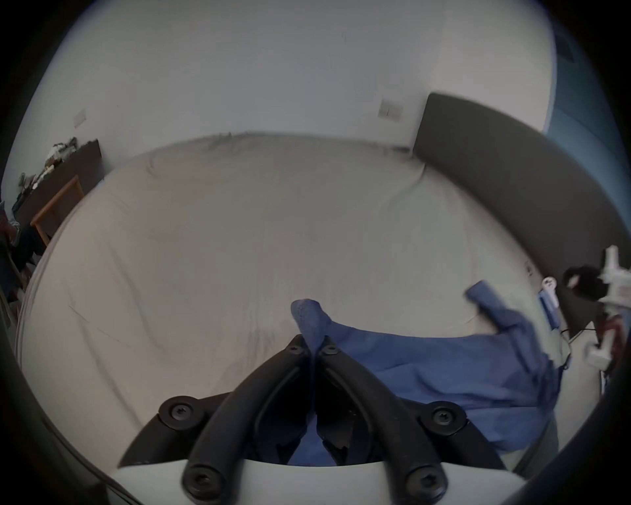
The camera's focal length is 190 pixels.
Comparing point <245, 242> with point <391, 219>, the object at greater depth is point <391, 219>.
In this image, the depth of point <403, 331> is roughly 24.2 centimeters.
Depth comparison of point <287, 190> and point <329, 243>: the farther is point <287, 190>.
The real-world distance between point <173, 275> and point <391, 219> is approximately 48.6 centimeters.
The distance from the camera to point <424, 261> is 35.7 centimeters.
Going straight from point <329, 243> to point <403, 331> covers 20.1 centimeters.
The camera sees point <173, 275> at a depth of 24.9 centimeters.
